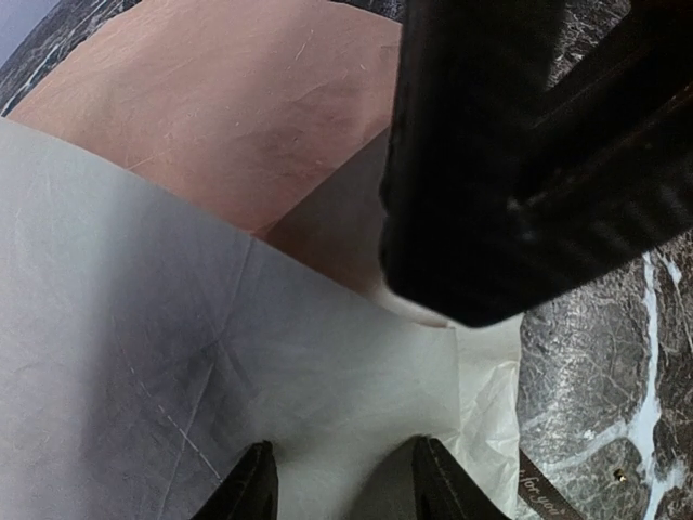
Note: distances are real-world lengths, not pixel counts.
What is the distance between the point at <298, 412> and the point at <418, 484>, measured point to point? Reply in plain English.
I'd say 4.0 cm.
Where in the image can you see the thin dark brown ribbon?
<547, 496>
